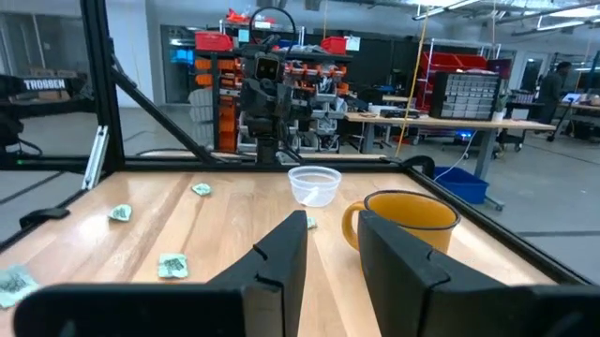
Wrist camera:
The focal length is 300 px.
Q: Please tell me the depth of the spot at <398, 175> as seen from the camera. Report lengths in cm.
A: Roughly 78.0 centimeters.
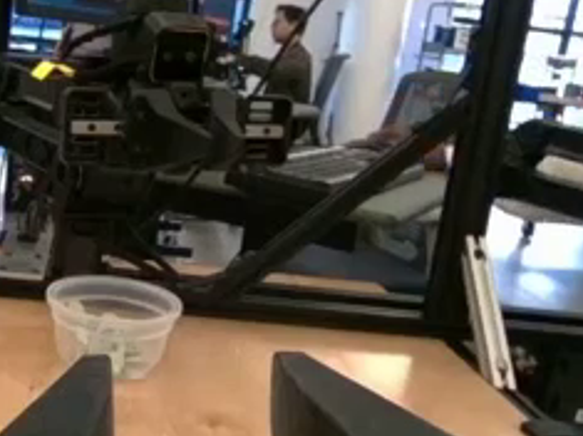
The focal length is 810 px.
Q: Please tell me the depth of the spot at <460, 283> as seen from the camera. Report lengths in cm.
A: Roughly 82.7 centimeters.
